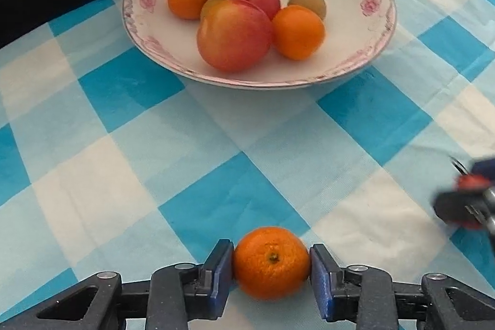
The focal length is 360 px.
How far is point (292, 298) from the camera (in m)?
0.157
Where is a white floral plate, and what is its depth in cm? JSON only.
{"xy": [371, 37], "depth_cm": 20.4}
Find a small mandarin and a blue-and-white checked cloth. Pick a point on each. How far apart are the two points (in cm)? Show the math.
Small mandarin: pixel (270, 262), depth ≈ 13.5 cm
Blue-and-white checked cloth: pixel (83, 158), depth ≈ 17.9 cm
Gap across the image ≈ 11.2 cm
Depth gap = 17.9 − 13.5 = 4.4 cm
Total distance = √(gap across the image² + depth gap²) = √(11.2² + 4.4²) = 12.0 cm
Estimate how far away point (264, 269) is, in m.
0.134
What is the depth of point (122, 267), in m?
0.155
